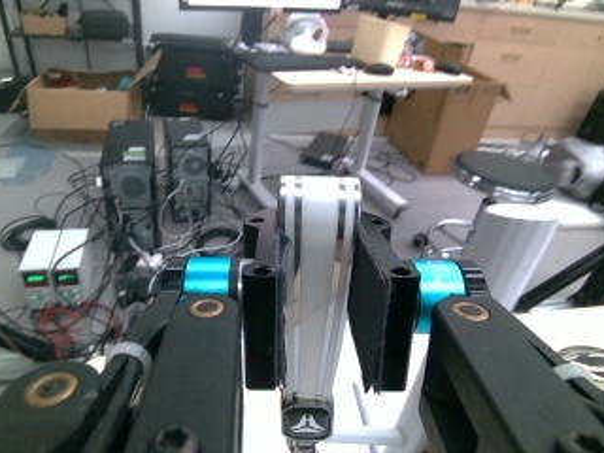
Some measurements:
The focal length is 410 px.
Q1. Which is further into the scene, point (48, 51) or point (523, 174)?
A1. point (48, 51)

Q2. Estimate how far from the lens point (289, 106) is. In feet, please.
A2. 6.0 ft

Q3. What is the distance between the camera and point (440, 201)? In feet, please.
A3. 6.9 ft

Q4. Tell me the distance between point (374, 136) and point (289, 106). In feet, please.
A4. 3.5 ft

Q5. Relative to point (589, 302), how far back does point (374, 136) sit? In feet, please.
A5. 4.1 ft

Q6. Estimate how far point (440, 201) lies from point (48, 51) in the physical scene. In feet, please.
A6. 8.1 ft

